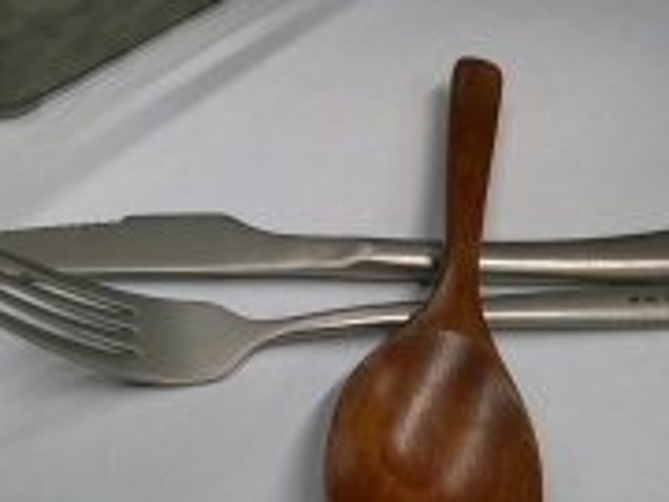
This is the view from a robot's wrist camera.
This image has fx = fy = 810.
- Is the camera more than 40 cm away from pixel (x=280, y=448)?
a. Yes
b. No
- b. No
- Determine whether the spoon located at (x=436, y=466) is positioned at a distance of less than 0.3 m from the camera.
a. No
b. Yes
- b. Yes
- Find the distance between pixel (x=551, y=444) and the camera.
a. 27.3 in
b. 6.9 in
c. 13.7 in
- b. 6.9 in
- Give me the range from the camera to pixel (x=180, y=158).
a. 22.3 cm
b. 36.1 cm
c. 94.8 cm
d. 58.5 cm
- a. 22.3 cm
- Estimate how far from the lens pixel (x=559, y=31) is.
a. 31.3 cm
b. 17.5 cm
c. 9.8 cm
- a. 31.3 cm
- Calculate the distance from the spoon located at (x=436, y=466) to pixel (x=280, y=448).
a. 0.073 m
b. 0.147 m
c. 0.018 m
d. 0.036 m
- d. 0.036 m
